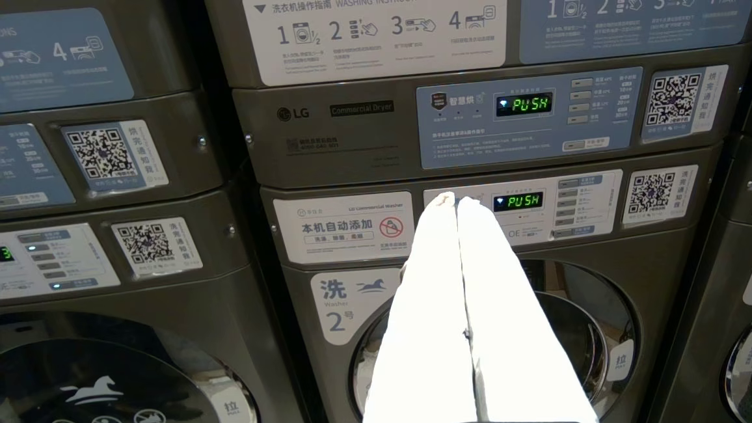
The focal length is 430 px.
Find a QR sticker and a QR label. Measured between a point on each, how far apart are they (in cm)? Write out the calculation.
QR sticker: at (672, 101), depth ≈ 55.2 cm
QR label: at (154, 239), depth ≈ 59.4 cm
Offset in the image plane ≈ 72.5 cm
Depth offset = 59.4 - 55.2 = 4.2 cm
Total distance = √(offset in the image plane² + depth offset²) = √(72.5² + 4.2²) = 72.6 cm
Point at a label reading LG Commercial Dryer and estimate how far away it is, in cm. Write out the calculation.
Pixel: (330, 40)
Edges: (252, 42), (505, 42)
Apparent size = 505 - 252 = 253 px
True size ≈ 28.6 cm
Depth = focal length × true size / apparent size = 430 × 28.6 / 253 = 48.6 cm
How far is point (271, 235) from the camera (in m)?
0.630
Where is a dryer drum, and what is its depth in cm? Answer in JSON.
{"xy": [111, 386], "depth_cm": 74.3}
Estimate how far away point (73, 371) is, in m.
0.720
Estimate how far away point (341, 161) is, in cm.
54.9
